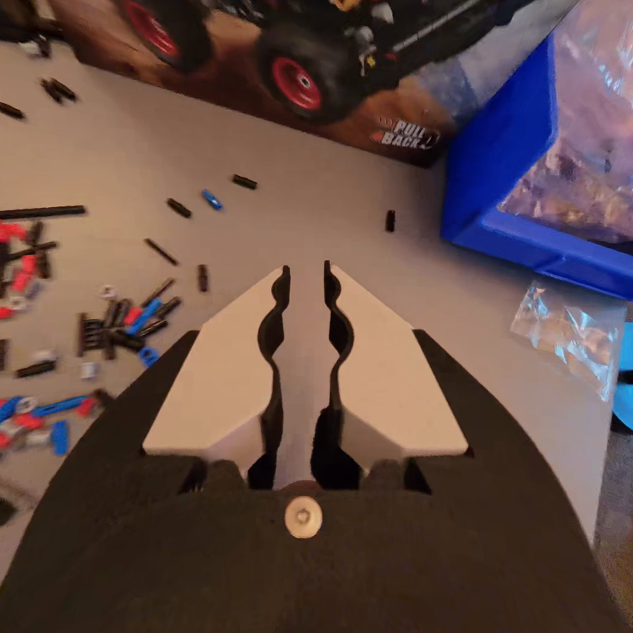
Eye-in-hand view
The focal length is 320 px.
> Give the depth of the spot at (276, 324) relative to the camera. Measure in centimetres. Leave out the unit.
10.3
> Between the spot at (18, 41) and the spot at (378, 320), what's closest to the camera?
spot at (378, 320)
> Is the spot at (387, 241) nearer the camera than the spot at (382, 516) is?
Nope
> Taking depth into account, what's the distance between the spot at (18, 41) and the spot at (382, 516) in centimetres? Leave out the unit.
32.7
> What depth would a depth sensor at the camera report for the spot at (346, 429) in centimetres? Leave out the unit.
7.4
